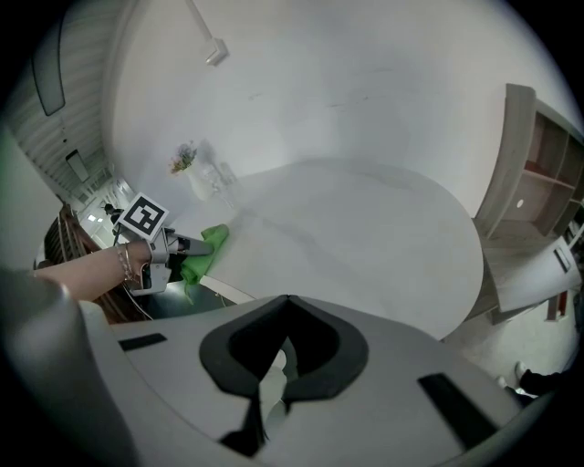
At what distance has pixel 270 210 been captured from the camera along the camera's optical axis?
35.3 centimetres

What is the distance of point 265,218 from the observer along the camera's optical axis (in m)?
0.33

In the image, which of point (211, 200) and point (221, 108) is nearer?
point (221, 108)

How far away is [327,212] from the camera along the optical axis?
0.887ft

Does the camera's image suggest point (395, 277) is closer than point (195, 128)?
Yes

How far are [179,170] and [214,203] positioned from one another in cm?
30.5

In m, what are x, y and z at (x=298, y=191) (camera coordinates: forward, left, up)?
(0.368, -0.024, 0.103)

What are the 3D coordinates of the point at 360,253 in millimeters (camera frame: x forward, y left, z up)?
(183, -101, -34)

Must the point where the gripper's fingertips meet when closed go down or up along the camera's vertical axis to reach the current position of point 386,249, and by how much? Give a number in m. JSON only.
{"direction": "up", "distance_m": 0.025}

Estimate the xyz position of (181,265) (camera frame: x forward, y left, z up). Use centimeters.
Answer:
(23.6, 22.4, -7.5)

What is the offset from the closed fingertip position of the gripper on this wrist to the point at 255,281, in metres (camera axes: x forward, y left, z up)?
(0.109, 0.049, -0.032)

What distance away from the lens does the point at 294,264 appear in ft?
0.69

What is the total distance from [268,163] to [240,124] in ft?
0.72

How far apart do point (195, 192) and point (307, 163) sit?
616 mm

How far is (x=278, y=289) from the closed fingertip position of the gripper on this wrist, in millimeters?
91

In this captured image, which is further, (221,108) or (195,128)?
(195,128)

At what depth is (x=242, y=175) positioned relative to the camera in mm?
710

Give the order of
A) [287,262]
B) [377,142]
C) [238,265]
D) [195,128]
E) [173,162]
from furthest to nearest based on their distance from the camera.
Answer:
[195,128], [173,162], [377,142], [238,265], [287,262]

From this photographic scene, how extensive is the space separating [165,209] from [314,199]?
304mm

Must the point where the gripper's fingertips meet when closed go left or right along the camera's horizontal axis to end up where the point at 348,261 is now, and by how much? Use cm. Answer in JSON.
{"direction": "right", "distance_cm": 8.8}

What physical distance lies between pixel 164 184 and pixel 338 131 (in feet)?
5.27

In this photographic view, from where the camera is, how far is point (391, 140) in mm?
359

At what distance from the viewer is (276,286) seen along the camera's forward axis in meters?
0.20

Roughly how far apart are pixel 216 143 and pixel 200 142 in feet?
0.44

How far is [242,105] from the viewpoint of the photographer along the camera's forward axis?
43.0 cm

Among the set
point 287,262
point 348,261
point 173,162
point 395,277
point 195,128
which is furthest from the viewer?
point 195,128

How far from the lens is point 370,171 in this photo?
12.69 inches
